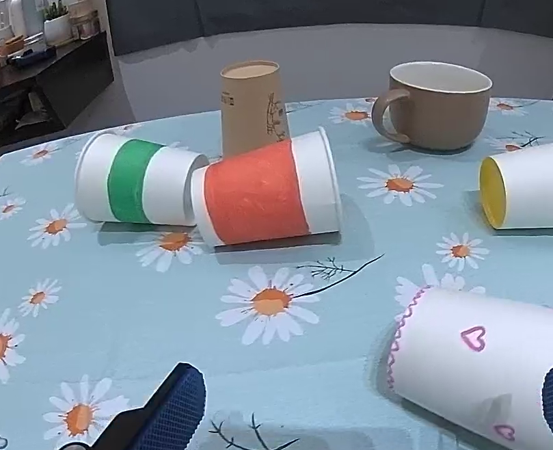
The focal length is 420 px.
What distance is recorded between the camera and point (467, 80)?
37.9 centimetres

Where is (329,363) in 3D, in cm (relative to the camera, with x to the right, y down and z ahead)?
(2.6, 7.1, 20.7)

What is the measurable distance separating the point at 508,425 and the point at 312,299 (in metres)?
0.139

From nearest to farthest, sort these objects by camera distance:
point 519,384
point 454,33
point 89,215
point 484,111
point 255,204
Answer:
point 519,384, point 255,204, point 89,215, point 484,111, point 454,33

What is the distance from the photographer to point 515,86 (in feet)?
3.194

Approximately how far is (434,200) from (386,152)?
0.090 m

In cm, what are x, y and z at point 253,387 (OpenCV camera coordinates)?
(-1.4, 8.1, 20.1)

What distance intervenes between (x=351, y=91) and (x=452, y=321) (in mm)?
948

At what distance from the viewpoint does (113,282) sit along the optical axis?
0.278m

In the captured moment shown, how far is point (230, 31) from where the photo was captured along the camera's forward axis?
0.926 m

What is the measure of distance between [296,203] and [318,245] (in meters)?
0.046

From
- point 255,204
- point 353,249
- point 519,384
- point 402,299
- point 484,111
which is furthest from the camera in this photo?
point 484,111

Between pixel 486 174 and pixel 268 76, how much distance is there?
190mm

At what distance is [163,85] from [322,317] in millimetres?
933

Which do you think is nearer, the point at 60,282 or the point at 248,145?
the point at 60,282

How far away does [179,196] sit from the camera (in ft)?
0.936

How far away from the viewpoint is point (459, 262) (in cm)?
25.4

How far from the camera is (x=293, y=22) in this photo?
0.910m

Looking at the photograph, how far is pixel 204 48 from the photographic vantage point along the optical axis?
95.5cm

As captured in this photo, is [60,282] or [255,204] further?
[60,282]

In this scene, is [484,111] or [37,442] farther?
[484,111]

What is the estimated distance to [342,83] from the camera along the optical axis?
1001mm

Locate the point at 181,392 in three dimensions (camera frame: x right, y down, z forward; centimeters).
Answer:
(-2.7, 4.3, 10.3)
